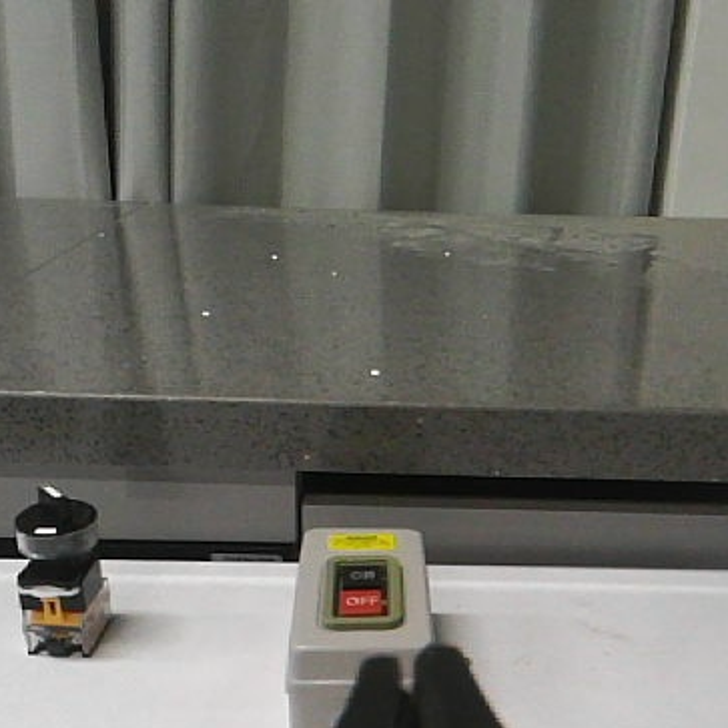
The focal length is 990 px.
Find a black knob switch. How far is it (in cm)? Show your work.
Position in the image: (61, 574)
Edges: (54, 489), (68, 655)
Size in the image = sqrt((68 - 54)^2 + (655 - 489)^2) = 167 px
Real size ≈ 7.7 cm
Depth = focal length * real size / size in the image = 990 * 7.7 / 167 = 45.6 cm
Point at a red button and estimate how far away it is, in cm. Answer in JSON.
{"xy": [361, 602], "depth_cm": 40.6}
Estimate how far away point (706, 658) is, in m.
0.468
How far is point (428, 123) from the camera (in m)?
1.118
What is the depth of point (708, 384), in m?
0.542
